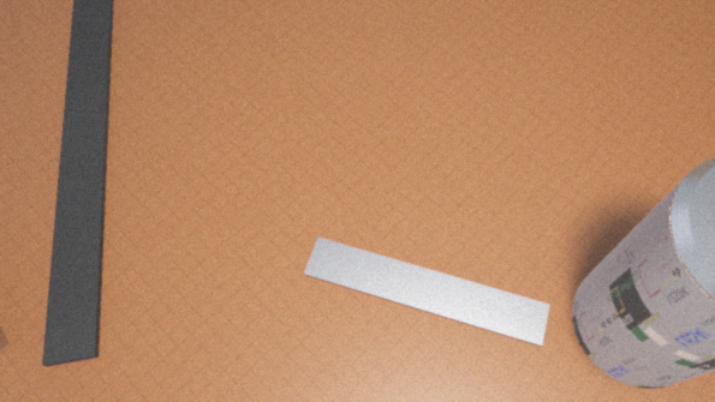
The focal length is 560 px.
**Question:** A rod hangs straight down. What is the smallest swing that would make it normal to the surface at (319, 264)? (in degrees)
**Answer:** 0 deg

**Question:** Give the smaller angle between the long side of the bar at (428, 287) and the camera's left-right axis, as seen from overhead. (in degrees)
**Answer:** 19 deg

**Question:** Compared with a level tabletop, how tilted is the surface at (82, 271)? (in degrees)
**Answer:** 0 deg

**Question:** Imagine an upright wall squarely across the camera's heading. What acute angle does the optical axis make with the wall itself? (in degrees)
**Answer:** 27 deg

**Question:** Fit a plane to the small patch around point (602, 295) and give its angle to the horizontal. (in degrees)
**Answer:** 90 deg

